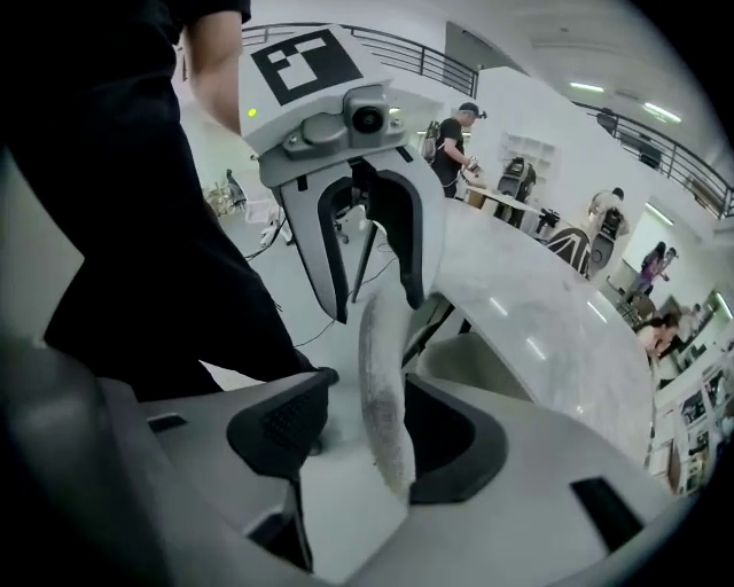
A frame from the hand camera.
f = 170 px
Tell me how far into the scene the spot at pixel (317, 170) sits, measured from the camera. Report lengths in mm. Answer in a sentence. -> The spot at pixel (317, 170) lies at roughly 101 millimetres from the camera.
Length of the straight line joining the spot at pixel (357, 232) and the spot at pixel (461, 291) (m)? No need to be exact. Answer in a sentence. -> As the crow flies, the spot at pixel (357, 232) to the spot at pixel (461, 291) is 2.08 metres.
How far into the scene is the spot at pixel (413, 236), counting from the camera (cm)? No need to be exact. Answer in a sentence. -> The spot at pixel (413, 236) lies at roughly 11 centimetres from the camera.
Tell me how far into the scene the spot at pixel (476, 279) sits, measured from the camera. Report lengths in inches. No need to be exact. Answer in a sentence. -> In camera coordinates, the spot at pixel (476, 279) has a depth of 12 inches.
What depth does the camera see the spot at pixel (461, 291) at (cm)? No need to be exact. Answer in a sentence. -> From the lens, the spot at pixel (461, 291) is about 28 centimetres away.
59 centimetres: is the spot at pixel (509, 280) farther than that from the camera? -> no
